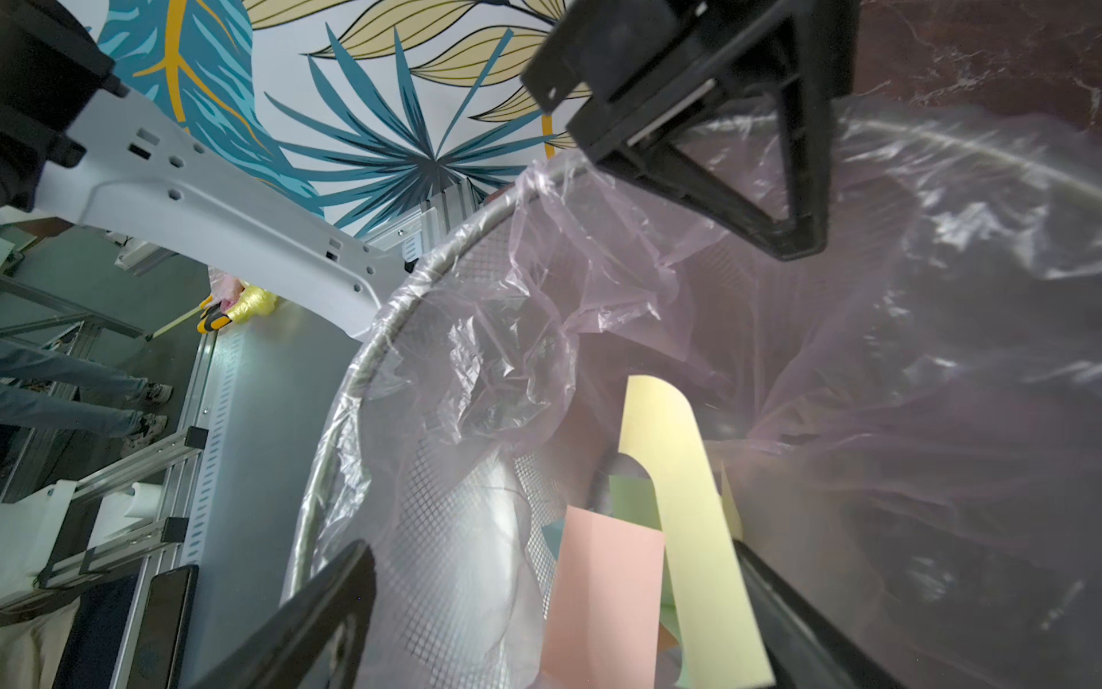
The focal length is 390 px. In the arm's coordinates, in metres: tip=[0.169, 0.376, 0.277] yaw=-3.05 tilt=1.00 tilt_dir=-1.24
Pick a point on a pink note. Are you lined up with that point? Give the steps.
Pink note: pixel (602, 597)
Where the gripper would land if lowered vertically: (626, 560)
Offset right in the image ≈ -0.011 m
Offset up in the image ≈ -0.015 m
Image right, in the arm's axes = (cos(yaw), sin(yaw)) = (cos(-3.05), sin(-3.05)) = (-0.996, -0.091)
Image up, in the arm's axes = (-sin(yaw), cos(yaw)) = (0.091, -0.996)
Move = offset right * image right + offset up * image up = -0.011 * (-0.996, -0.091) + (-0.015) * (0.091, -0.996) = (0.010, 0.016) m
Goal = tip + move = (0.169, 0.376) + (0.010, 0.016) = (0.179, 0.392) m
Length of the move = sqrt(0.010^2 + 0.016^2) = 0.019 m
Lined up (within 0.02 m)? 0.019 < 0.02, so yes
